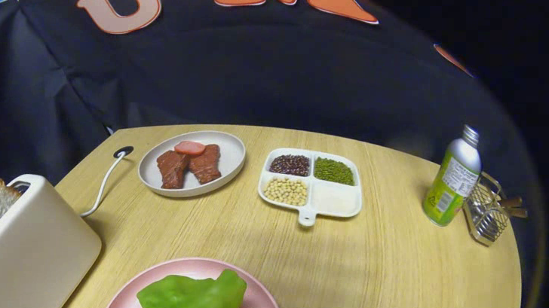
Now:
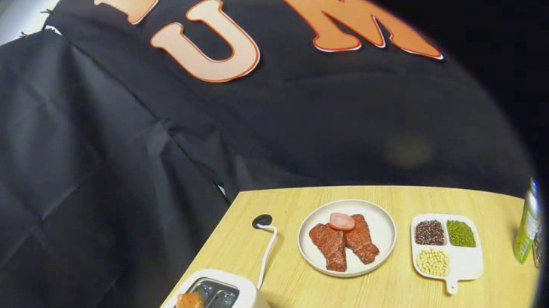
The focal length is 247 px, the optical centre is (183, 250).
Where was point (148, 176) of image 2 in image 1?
[38, 116]
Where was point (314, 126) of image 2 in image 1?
[199, 69]
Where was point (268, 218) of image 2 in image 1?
[130, 149]
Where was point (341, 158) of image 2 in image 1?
[223, 101]
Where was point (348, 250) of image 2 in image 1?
[190, 173]
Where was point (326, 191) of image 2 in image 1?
[194, 128]
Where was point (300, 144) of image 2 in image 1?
[184, 86]
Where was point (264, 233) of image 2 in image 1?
[120, 160]
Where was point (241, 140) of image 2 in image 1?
[132, 83]
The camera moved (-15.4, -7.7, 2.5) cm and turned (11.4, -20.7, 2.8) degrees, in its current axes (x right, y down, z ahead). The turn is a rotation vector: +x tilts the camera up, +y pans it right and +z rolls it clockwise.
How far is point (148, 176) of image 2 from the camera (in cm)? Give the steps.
In image 1: (38, 116)
Lens distortion: too large to triangulate
Depth by eye: about 98.4 cm
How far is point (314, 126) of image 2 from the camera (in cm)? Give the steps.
In image 1: (199, 69)
Lens distortion: too large to triangulate
Depth by eye: about 54.6 cm
